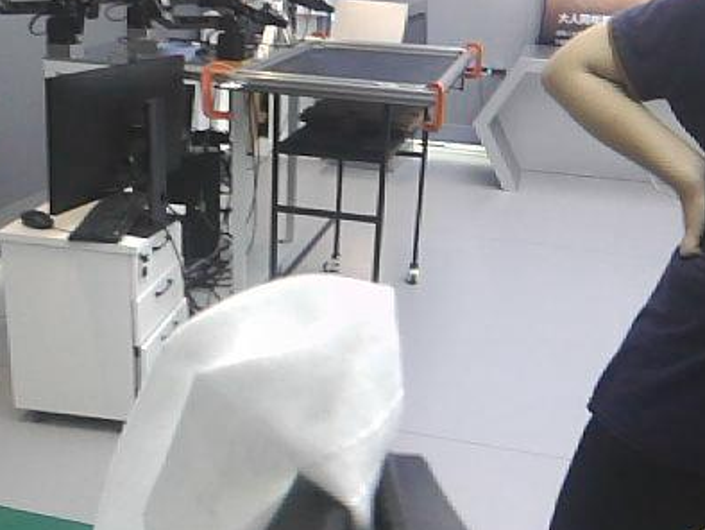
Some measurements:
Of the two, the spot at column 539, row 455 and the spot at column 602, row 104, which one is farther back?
The spot at column 539, row 455
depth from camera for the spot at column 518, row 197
Approx. 5.15 m
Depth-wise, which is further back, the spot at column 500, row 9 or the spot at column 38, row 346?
The spot at column 500, row 9
